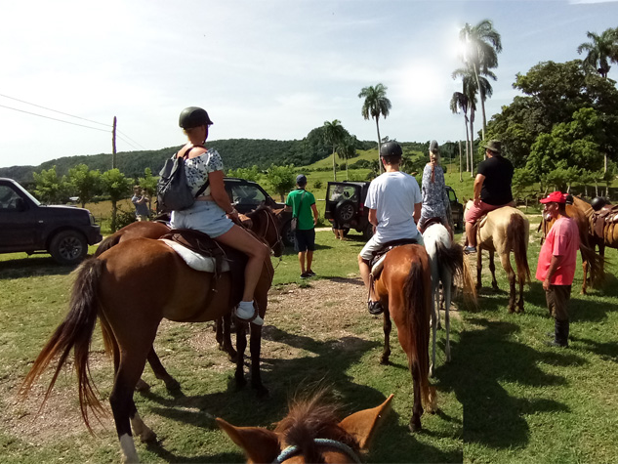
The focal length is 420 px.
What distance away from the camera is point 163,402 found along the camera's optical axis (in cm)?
407

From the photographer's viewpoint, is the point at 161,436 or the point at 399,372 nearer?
the point at 161,436

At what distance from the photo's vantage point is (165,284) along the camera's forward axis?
10.4ft

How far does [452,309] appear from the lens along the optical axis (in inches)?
265

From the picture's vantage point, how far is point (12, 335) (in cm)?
579

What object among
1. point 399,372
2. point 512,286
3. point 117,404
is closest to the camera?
point 117,404

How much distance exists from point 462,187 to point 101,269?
136 ft

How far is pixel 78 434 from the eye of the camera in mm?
3581

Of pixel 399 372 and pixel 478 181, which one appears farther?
pixel 478 181

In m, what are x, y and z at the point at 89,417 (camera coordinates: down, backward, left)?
(1.72, -3.86, 2.03)

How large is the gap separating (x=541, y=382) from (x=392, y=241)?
2064mm

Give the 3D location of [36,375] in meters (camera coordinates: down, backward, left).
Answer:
(0.93, -2.71, 1.77)

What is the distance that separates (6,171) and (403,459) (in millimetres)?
50720

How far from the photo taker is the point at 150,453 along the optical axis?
3.28m

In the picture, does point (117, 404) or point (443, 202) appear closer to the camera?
point (117, 404)

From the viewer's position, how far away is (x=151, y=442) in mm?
3407

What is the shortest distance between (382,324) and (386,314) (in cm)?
125

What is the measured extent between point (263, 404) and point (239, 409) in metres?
0.23

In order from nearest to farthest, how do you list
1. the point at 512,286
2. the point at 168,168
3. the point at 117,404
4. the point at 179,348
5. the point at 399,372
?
the point at 117,404 < the point at 168,168 < the point at 399,372 < the point at 179,348 < the point at 512,286

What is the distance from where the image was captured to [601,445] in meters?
3.26

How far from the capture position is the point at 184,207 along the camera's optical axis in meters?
3.49

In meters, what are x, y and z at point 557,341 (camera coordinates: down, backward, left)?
(1.32, -5.08, -3.01)

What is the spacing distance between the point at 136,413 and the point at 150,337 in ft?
2.70
